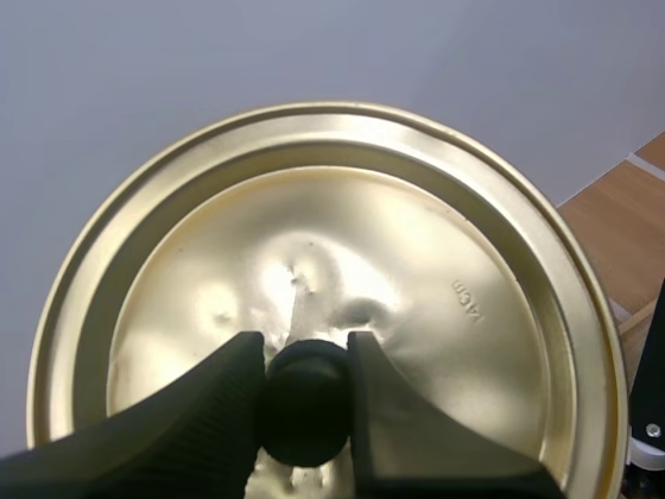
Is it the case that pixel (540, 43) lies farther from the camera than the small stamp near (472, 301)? Yep
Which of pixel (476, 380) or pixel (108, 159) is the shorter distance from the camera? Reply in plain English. Pixel (476, 380), by the look of it.
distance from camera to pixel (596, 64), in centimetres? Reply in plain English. Roughly 40.8 centimeters.
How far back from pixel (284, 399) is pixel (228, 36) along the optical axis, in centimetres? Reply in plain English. It's 14.3 centimeters farther away.
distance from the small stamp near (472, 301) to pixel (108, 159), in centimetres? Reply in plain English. That's roughly 22.4 centimeters.
